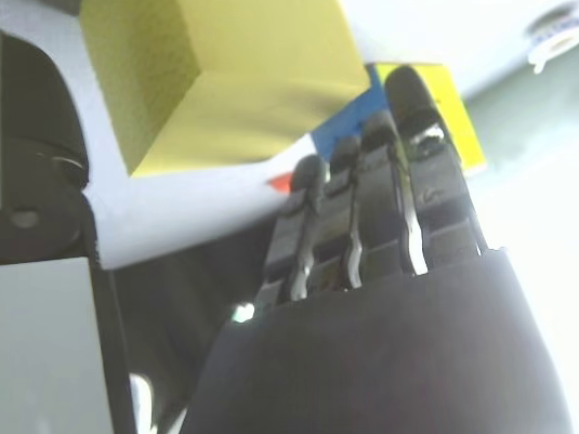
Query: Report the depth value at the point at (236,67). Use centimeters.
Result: It's 7.9 cm away.
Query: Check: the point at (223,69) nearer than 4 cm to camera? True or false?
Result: false
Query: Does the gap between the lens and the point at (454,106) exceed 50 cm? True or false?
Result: false
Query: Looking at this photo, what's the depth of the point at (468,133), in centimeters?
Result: Its depth is about 26.8 cm.
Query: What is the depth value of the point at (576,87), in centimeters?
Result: I'd say 34.1 cm.
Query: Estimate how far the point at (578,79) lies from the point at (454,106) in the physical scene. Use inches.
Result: Straight line: 7.1 in.
